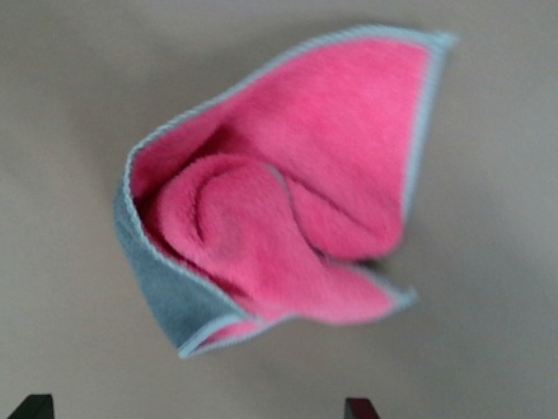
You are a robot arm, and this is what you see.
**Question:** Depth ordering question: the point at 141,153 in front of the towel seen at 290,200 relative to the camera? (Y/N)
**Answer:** Y

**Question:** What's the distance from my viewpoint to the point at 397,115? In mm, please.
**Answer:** approx. 222 millimeters

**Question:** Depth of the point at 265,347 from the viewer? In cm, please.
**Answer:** approx. 27.7 centimeters

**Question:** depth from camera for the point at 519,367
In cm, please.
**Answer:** approx. 26.2 centimeters

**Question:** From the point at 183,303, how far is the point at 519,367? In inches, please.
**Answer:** approx. 7.0 inches

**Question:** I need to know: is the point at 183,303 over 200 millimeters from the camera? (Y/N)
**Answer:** Y

